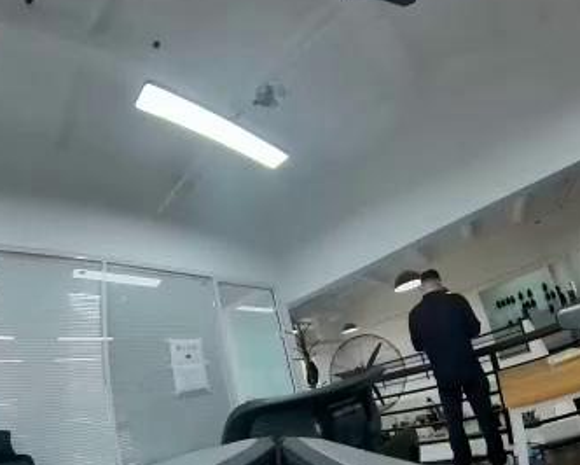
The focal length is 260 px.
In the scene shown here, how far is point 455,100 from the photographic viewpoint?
2.463 m

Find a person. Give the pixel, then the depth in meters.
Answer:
(446,362), 1.645 meters

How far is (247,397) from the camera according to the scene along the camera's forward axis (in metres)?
2.074

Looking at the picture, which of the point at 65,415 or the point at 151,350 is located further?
the point at 151,350

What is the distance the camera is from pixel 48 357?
1155mm

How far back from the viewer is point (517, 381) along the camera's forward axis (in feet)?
3.839

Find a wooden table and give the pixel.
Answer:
(579, 380)

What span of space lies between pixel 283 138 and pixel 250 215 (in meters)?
1.098

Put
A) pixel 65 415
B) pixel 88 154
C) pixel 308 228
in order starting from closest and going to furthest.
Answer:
pixel 65 415
pixel 88 154
pixel 308 228

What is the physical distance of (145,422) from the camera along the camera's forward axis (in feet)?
4.469

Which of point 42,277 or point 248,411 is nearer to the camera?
point 248,411

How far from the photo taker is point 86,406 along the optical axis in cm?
115.3

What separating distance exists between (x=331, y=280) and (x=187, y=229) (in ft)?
5.359

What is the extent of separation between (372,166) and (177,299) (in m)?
2.458

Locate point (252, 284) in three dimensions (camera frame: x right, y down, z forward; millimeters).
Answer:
(-420, 563, 2863)

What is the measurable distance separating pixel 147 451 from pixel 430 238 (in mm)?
2997

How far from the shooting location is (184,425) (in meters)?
1.536

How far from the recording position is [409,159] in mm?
2700

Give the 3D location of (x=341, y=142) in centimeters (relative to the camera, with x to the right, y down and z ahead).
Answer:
(53.0, -95.1, 280.3)
